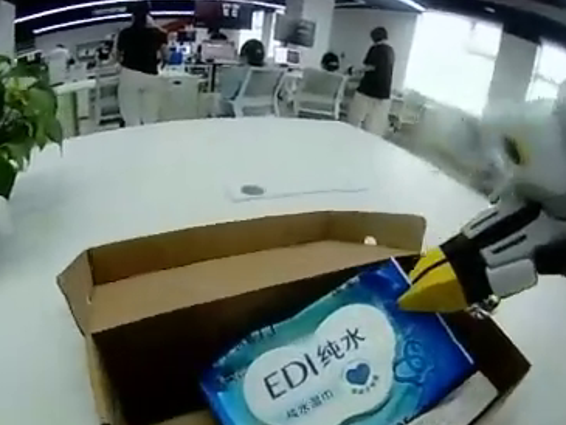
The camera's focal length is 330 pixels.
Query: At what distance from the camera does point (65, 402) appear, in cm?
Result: 18.8 cm
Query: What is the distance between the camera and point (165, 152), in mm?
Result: 713 mm
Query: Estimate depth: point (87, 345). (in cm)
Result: 15.1 cm
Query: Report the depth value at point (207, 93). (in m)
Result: 2.857 m
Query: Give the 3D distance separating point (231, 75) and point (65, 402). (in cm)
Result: 264.9 cm
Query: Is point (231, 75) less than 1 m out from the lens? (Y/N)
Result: N
